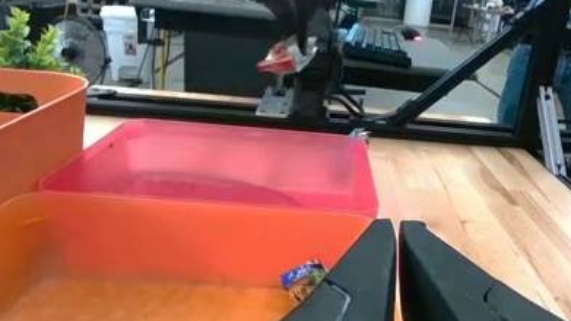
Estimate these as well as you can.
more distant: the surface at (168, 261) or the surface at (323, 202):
the surface at (323, 202)
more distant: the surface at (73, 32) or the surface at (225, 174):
the surface at (73, 32)
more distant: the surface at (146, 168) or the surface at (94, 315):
the surface at (146, 168)
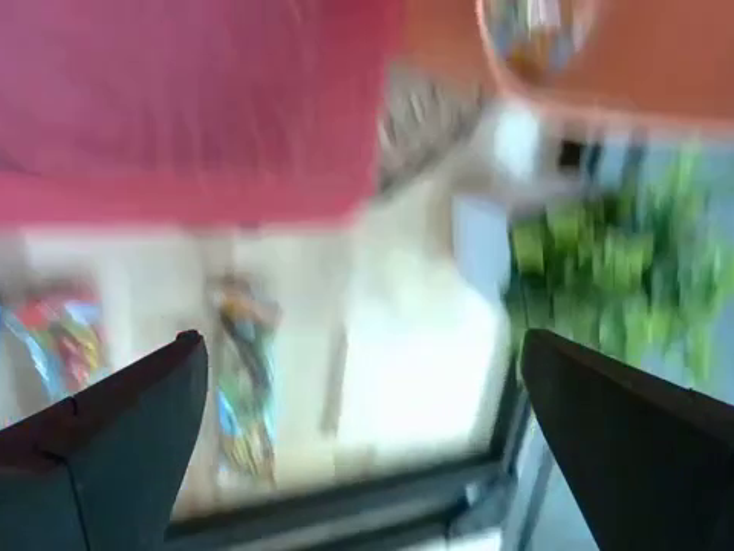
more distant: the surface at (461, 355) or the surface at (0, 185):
the surface at (461, 355)
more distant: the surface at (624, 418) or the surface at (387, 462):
the surface at (387, 462)
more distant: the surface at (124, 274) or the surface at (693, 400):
the surface at (124, 274)
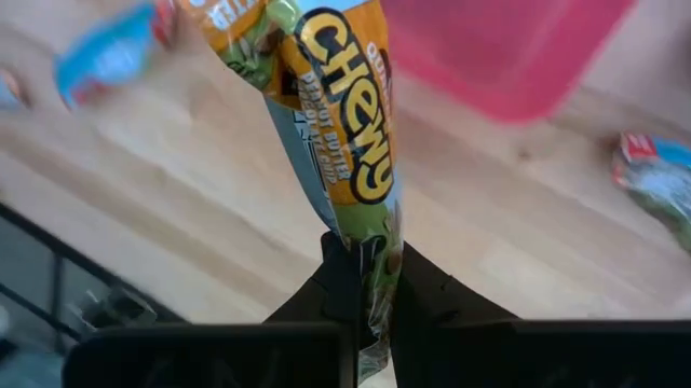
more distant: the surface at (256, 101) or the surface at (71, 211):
the surface at (71, 211)
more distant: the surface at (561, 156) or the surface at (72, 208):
the surface at (72, 208)
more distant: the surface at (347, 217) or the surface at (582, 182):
the surface at (582, 182)
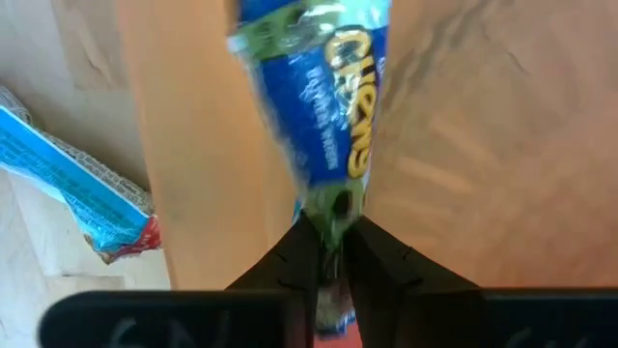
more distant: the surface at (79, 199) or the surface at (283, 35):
the surface at (79, 199)
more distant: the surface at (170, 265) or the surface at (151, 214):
the surface at (170, 265)
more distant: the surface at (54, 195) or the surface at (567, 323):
the surface at (54, 195)
